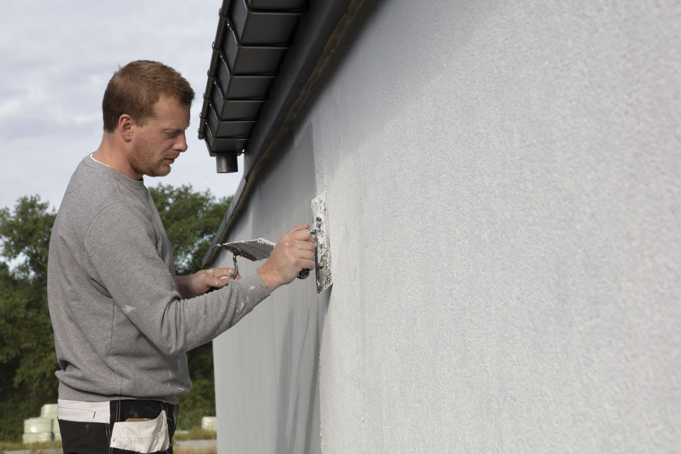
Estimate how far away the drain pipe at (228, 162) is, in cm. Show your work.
Endpoints: (216, 162), (237, 162)
Actual size ≈ 17.5 cm
Size in pixels = 237 − 216 = 21 px
Focal length ≈ 580 px
Distance = focal length × actual size / size in pixels = 580 × 17.5 / 21 = 483.3 cm
